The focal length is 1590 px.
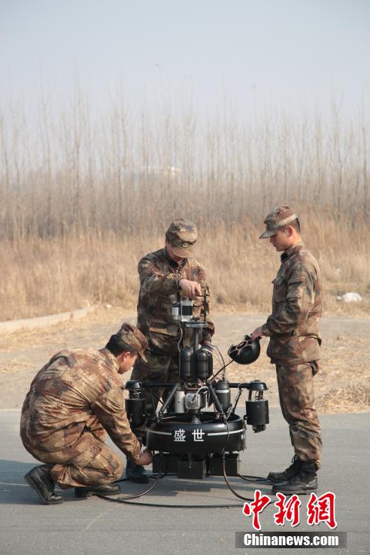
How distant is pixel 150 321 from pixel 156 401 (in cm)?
70

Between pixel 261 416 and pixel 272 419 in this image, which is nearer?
pixel 261 416

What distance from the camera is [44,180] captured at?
54215 mm

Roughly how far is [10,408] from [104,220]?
109ft

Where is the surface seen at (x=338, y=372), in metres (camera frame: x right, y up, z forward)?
(2.27, -1.40, 23.53)

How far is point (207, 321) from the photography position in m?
13.5

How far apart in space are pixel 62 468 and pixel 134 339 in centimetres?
110

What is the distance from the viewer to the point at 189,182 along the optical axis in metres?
54.3

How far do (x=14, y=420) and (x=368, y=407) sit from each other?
4203 millimetres

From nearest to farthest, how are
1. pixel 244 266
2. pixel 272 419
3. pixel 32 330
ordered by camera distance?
pixel 272 419, pixel 32 330, pixel 244 266

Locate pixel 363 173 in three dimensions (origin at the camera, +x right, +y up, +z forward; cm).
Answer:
(594, 345, 5293)

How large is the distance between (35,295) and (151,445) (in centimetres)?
2425

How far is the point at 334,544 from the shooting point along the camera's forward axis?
9.91 m

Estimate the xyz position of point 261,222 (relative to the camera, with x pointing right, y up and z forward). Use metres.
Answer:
(2.47, 1.78, 51.59)

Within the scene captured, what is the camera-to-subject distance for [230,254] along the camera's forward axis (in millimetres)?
42999

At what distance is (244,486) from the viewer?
12.6m

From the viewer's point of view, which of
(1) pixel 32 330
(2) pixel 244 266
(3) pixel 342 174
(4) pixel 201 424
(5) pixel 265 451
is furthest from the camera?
(3) pixel 342 174

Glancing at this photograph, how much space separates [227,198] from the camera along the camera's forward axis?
53622 mm

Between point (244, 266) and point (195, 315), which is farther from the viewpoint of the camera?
point (244, 266)

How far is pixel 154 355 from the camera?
43.8ft

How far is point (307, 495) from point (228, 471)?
619 millimetres

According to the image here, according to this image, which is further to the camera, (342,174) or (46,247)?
(342,174)

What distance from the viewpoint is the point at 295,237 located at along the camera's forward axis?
40.2 ft
